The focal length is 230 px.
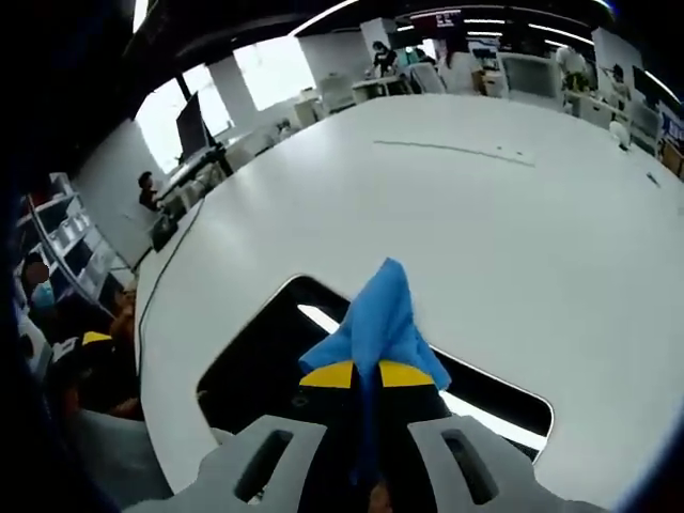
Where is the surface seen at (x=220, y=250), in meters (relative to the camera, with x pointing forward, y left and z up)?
(0.293, 0.201, 0.016)

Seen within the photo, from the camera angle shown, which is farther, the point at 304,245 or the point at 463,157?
the point at 463,157

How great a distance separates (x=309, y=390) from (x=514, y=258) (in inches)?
6.88

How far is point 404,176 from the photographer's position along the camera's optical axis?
0.911 ft

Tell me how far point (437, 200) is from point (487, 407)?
0.202 metres

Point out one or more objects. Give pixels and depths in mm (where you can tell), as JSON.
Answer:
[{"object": "cloth", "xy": [374, 326], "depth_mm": 114}, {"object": "mirror", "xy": [267, 358]}]

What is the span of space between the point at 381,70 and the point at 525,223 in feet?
15.358

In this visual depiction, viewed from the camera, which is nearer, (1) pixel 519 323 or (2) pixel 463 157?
(1) pixel 519 323

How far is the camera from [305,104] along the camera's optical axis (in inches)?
129.68

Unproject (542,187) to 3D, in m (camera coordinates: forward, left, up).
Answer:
(0.196, -0.229, 0.091)

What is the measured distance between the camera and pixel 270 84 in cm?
337.6

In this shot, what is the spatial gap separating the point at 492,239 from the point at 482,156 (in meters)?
0.185

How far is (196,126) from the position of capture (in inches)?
21.72

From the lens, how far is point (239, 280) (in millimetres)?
231

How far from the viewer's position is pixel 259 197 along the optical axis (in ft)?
1.237

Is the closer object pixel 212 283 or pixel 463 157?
pixel 212 283

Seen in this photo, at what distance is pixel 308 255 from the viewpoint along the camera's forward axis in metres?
0.223

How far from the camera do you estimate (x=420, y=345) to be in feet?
0.380
